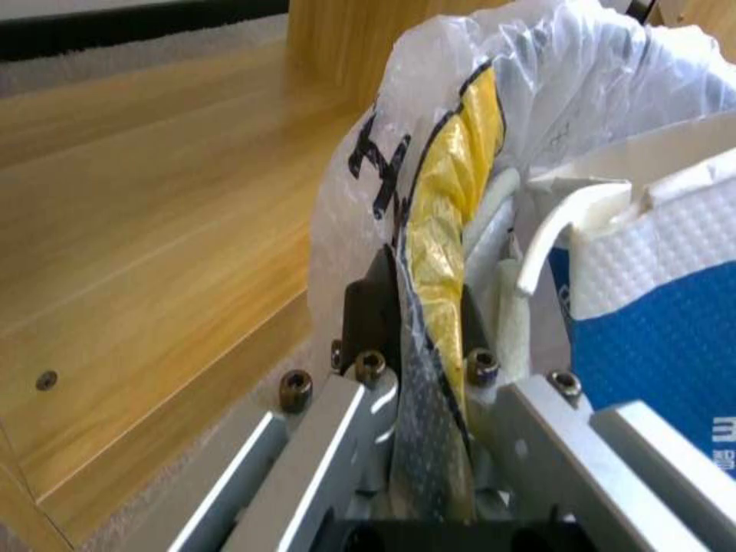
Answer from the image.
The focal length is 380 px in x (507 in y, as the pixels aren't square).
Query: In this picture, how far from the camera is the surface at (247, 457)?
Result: 7.8 cm
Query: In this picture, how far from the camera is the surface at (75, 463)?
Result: 26.8 cm
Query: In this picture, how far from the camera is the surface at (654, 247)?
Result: 14.0 cm
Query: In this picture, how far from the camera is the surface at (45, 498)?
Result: 25.5 cm
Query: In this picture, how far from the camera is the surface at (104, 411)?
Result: 29.2 cm
